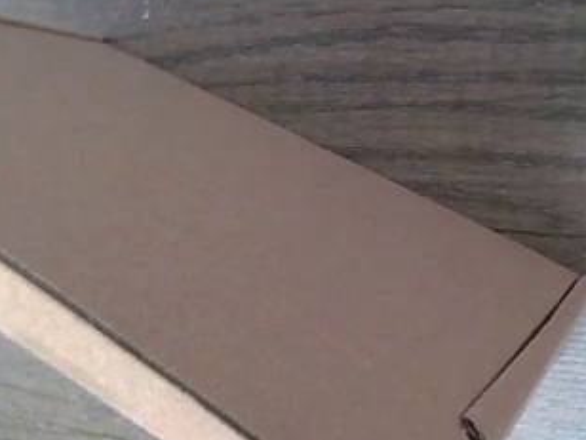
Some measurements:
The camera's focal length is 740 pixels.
- additional distance the surface at (546, 200) beyond the surface at (520, 298): 2 inches.
- the surface at (453, 273) compared to the surface at (200, 8), nearer: The surface at (453, 273).
- true distance the surface at (520, 298) to the surface at (200, 8): 6 inches.
